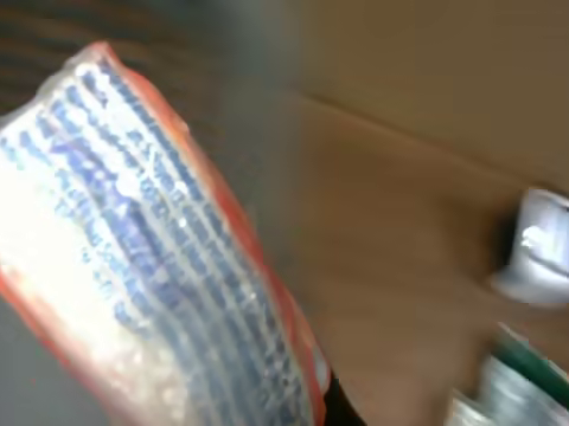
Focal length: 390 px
[request] Checking: how far is the surface at (430, 291) from my camera right now (centimeters)?
[reply] 48.2 centimetres
[request] What depth does the camera see the surface at (218, 73) at (centimeters)?
[reply] 49.1 centimetres
[request] Estimate the distance between the camera and the surface at (420, 271). [centimeters]
[reply] 48.7 centimetres
[request] depth of the surface at (389, 302)
[centimeters]
[reply] 45.7 centimetres
[request] What is the direct line distance between the surface at (550, 82) and the surface at (389, 302) (centimeters)?
[reply] 31.2 centimetres
[request] Are the camera and the surface at (261, 146) less than 100 centimetres apart? Answer yes or no.
[reply] Yes
